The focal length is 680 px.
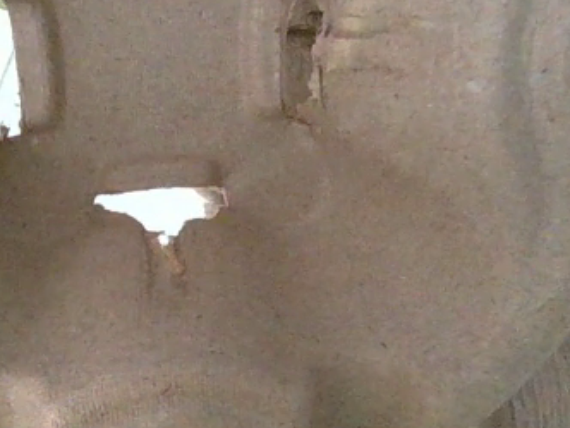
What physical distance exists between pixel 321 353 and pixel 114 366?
0.089 feet

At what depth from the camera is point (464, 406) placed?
8.7cm

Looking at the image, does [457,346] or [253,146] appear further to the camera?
[253,146]

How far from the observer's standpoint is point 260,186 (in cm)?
10.5

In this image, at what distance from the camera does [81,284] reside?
0.09m

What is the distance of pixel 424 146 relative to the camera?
0.09 m

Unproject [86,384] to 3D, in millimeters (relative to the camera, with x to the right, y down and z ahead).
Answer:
(-23, 20, 74)

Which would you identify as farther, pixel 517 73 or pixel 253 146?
pixel 253 146

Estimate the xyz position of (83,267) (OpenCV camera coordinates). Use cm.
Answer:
(-2.8, 0.7, 9.1)

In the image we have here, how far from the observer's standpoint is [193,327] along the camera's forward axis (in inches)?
3.23

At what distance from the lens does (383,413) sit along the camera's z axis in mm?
89

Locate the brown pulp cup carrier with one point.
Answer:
(179,224)

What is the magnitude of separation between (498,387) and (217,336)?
3.5 cm

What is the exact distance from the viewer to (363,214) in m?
0.10

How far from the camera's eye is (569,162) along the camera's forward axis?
8.0 centimetres

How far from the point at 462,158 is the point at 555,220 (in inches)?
0.48
